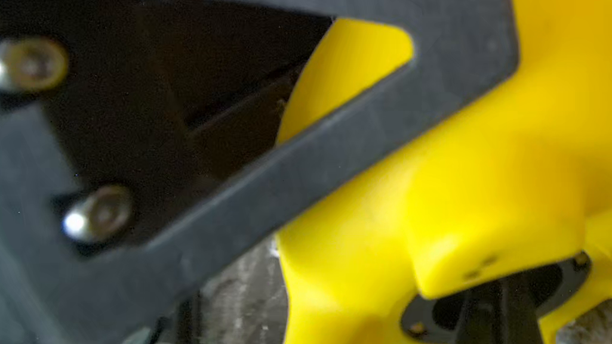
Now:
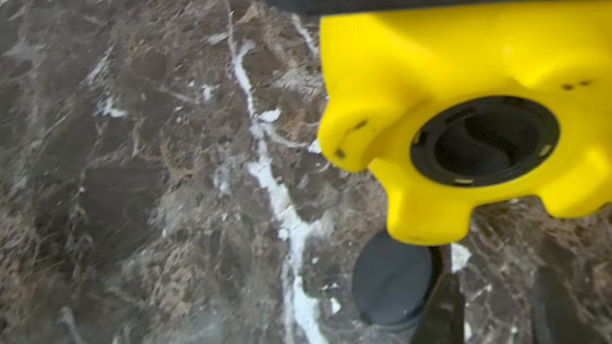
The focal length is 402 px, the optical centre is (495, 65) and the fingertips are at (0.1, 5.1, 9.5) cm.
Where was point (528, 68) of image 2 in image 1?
[420, 262]
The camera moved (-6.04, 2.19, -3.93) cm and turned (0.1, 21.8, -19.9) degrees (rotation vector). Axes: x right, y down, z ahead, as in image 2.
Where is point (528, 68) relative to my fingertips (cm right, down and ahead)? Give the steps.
In image 1: (420, 262)
Lens distortion: small
Corrected for the turn = (420, 262) rotated by (-0.1, -21.8, 19.9) degrees = (161, 228)
Shift in x = 161 − 528 = -367 px
Pixels from centre = 161 − 495 = -334 px
Depth = (focal length × move right − pixels from centre × move ahead) / shift = (402 × (-6.04) − (-334) × (-3.93)) / (-367) = (-2428.08 − 1312.62) / (-367) = -3740.7 / (-367) = 10.2 cm
Right of the camera = (x − centre x) × depth / focal length = (528 − 495) × 10.2 / 402 = 0.8 cm
Down from the camera = (y − centre y) × depth / focal length = (68 − 65) × 10.2 / 402 = 0.1 cm
From the fingertips = (right, down, depth) − fingertips = (0.8, 0.1, 10.2) − (0.1, 5.1, 9.5) = (0.7, -5.0, 0.7) cm
Would closing now pinch that exact spot? no
